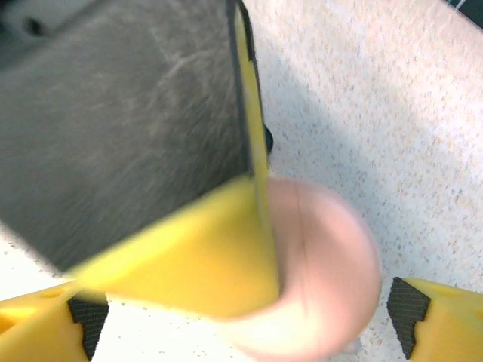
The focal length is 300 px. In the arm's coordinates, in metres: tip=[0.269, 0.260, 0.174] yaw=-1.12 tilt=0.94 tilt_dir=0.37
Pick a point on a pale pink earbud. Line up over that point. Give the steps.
Pale pink earbud: pixel (329, 262)
Going straight down, the gripper lands at: (247, 293)
Offset right in the picture ≈ 0.016 m
Offset up in the picture ≈ 0.002 m
Picture right, in the arm's axes = (cos(yaw), sin(yaw)) = (cos(-1.12), sin(-1.12)) = (0.436, -0.900)
Picture up, in the arm's axes = (-sin(yaw), cos(yaw)) = (0.900, 0.436)
Move = offset right × picture right + offset up × picture up = 0.016 × (0.436, -0.900) + 0.002 × (0.900, 0.436) = (0.009, -0.014) m
New position = tip + move = (0.269, 0.260) + (0.009, -0.014) = (0.278, 0.246) m
Length of the move = √(0.009² + (-0.014)²) = 0.017 m
Lined up already (within 0.02 m)? 0.017 < 0.02, so yes
